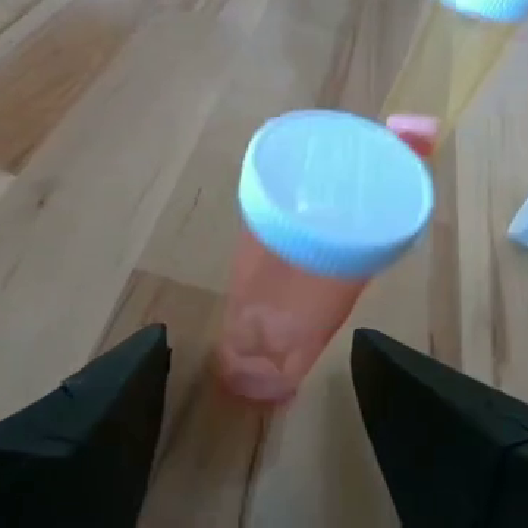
Q: To drag the yellow bottle at x=467, y=30 away from the centre of the photo, which way should it be pulled, left or right?
A: Right
Q: A curtain drawn across the picture starting from the left side would cover which first, the orange-pink medicine bottle at x=333, y=185 or the yellow bottle at x=467, y=30?
A: The orange-pink medicine bottle
